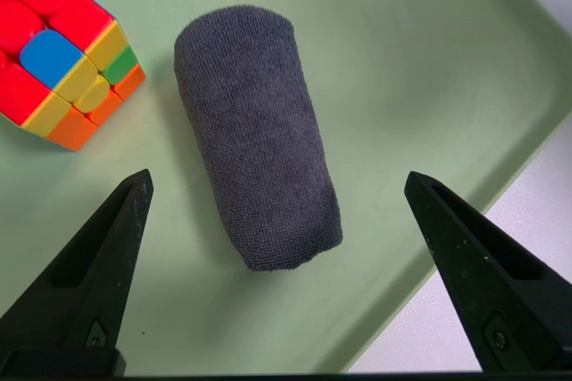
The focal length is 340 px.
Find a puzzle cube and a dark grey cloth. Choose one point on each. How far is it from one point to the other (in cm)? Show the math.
Puzzle cube: pixel (38, 53), depth ≈ 12.6 cm
Dark grey cloth: pixel (243, 90), depth ≈ 14.4 cm
Gap across the image ≈ 7.7 cm
Depth gap = 14.4 − 12.6 = 1.8 cm
Total distance = √(gap across the image² + depth gap²) = √(7.7² + 1.8²) = 7.9 cm
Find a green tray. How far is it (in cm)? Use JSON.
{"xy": [446, 77], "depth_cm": 20.3}
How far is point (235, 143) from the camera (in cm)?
14.3
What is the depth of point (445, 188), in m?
0.106
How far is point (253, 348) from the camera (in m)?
0.180
